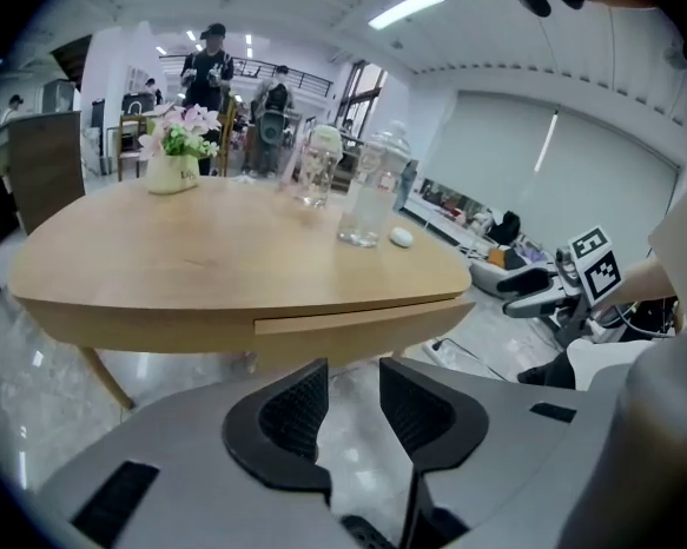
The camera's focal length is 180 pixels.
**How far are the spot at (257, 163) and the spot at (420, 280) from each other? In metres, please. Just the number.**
3.084

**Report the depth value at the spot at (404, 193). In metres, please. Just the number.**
2.920

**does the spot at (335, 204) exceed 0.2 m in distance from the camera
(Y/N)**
Y

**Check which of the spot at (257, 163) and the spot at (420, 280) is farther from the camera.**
spot at (257, 163)

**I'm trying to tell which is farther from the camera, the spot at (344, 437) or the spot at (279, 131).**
spot at (279, 131)

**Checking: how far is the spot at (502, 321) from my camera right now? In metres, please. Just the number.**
1.084

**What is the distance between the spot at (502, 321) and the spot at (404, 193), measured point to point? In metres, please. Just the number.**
2.592

